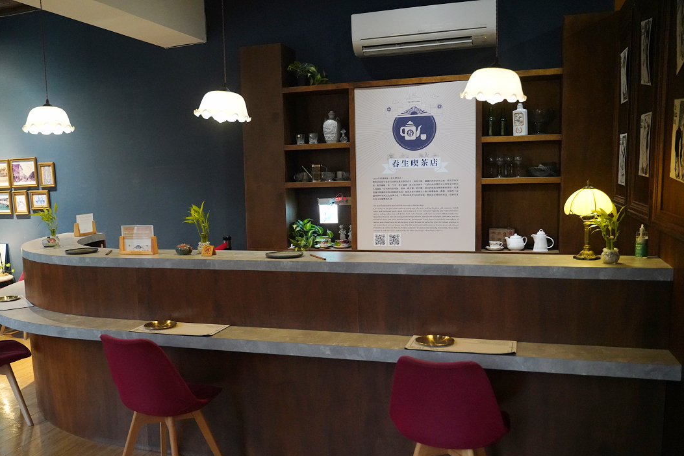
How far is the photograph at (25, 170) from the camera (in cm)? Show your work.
Opposite edges: (23, 158), (23, 187)
Real span ≈ 28.8 cm
Span in the image = 187 − 158 = 29 px
Focal length ≈ 630 px
Depth = focal length × real span ÷ span in the image = 630 × 28.8 ÷ 29 = 625.7 cm
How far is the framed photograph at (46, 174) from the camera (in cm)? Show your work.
Opposite edges: (45, 162), (47, 187)
Real span ≈ 24.6 cm
Span in the image = √((47 − 45)² + (187 − 162)²) = 25 px
Depth = focal length × real span ÷ span in the image = 630 × 24.6 ÷ 25 = 619.9 cm
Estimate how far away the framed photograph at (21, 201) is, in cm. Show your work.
Opposite edges: (20, 190), (22, 214)
Real span ≈ 24.8 cm
Span in the image = √((22 − 20)² + (214 − 190)²) = 24 px
Depth = focal length × real span ÷ span in the image = 630 × 24.8 ÷ 24 = 651.0 cm
